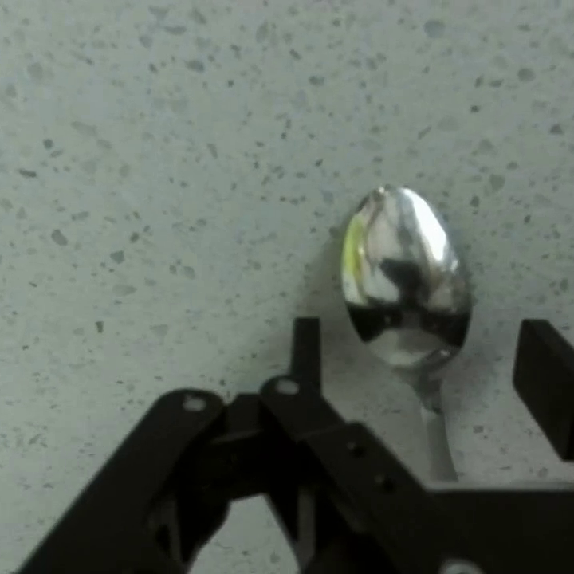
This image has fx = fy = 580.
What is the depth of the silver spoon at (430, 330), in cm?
15.7
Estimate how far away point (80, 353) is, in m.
0.171
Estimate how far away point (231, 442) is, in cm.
11.3
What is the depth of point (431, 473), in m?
0.191
